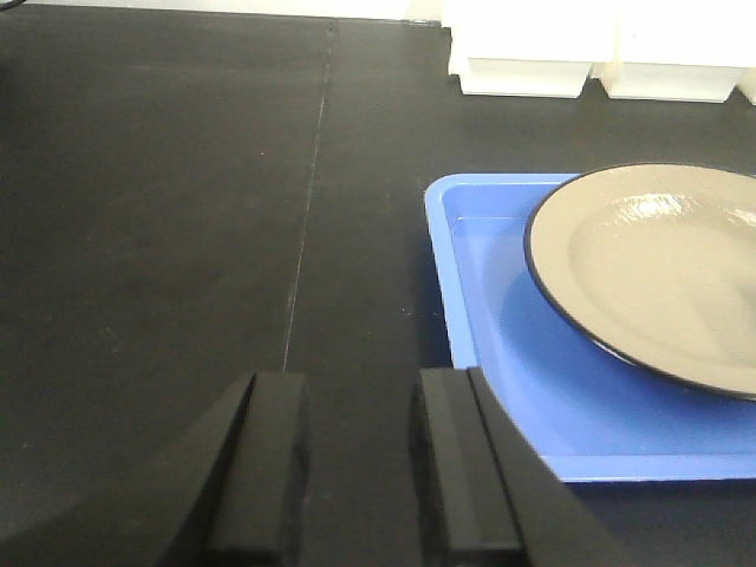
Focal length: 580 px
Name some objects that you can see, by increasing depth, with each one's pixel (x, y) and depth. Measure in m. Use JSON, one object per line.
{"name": "blue tray", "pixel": [592, 415], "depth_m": 0.357}
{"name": "beige plate", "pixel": [656, 264], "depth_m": 0.425}

